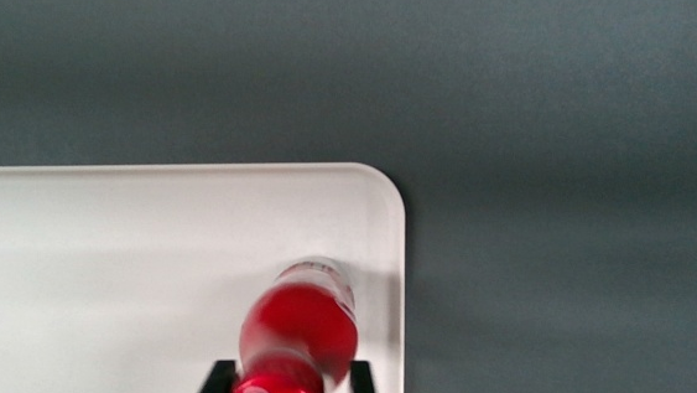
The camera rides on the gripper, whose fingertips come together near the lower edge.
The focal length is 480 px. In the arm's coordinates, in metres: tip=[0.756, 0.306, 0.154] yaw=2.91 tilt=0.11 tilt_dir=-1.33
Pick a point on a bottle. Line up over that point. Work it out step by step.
Bottle: at (298, 329)
Spot straight below the gripper: (286, 386)
Gap right in the image ≈ 0.002 m
Gap up in the image ≈ 0.012 m
Image right, in the arm's axes = (cos(yaw), sin(yaw)) = (cos(2.91), sin(2.91)) = (-0.973, 0.230)
Image up, in the arm's axes = (-sin(yaw), cos(yaw)) = (-0.230, -0.973)
Move = gap right * image right + gap up * image up = 0.002 * (-0.973, 0.230) + 0.012 * (-0.230, -0.973) = (-0.005, -0.011) m
New position = tip + move = (0.756, 0.306) + (-0.005, -0.011) = (0.751, 0.295) m
Distance to move = sqrt((-0.005)^2 + (-0.011)^2) = 0.012 m
Already lined up (within 0.02 m)? 0.012 < 0.02, so yes
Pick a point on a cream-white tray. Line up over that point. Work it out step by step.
Cream-white tray: at (100, 270)
Spot straight below the gripper: (286, 386)
Gap right in the image ≈ -0.147 m
Gap up in the image ≈ 0.019 m
Image right, in the arm's axes = (cos(yaw), sin(yaw)) = (cos(2.91), sin(2.91)) = (-0.973, 0.230)
Image up, in the arm's axes = (-sin(yaw), cos(yaw)) = (-0.230, -0.973)
Move = gap right * image right + gap up * image up = -0.147 * (-0.973, 0.230) + 0.019 * (-0.230, -0.973) = (0.139, -0.052) m
New position = tip + move = (0.756, 0.306) + (0.139, -0.052) = (0.895, 0.254) m
Distance to move = sqrt(0.139^2 + (-0.052)^2) = 0.148 m
Already lined up (within 0.02 m)? 0.148 >= 0.02, so no
